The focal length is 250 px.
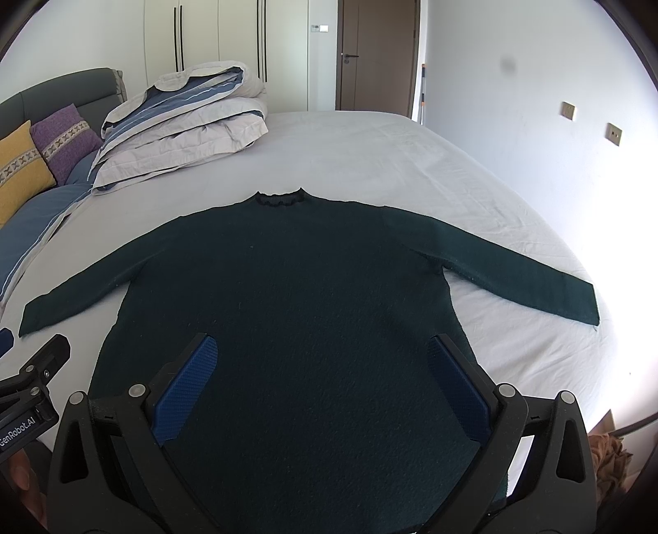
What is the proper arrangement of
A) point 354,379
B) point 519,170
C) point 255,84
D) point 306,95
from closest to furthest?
point 354,379 → point 255,84 → point 519,170 → point 306,95

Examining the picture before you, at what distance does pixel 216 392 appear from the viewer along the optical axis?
191mm

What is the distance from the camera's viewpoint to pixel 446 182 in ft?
1.852

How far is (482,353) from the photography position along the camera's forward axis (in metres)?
0.235

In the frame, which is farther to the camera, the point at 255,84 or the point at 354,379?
the point at 255,84

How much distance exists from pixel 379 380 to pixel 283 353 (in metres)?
0.091

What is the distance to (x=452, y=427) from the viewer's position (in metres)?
0.169

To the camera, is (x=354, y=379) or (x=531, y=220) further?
(x=531, y=220)

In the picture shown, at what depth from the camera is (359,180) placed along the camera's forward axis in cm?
54.6

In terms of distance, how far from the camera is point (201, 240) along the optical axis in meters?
0.339

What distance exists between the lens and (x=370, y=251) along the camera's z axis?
332mm

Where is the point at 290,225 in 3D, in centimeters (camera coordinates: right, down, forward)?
(-6.0, -6.3, 36.5)

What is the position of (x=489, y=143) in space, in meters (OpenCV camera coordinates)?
(1.128, -0.894, 1.409)

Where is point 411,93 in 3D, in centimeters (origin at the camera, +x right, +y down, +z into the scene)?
(87.8, -191.5, 220.9)

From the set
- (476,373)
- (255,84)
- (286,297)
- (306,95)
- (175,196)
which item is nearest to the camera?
(476,373)

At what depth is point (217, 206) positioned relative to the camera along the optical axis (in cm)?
45.6

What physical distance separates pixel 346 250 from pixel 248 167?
439 mm

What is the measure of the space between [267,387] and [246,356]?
0.039 meters

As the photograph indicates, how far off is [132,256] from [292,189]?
33.7 centimetres

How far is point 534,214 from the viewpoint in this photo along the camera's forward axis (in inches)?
18.25

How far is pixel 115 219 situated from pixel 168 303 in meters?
0.396

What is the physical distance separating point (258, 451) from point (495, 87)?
210.2 cm

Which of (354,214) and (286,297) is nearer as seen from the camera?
(286,297)
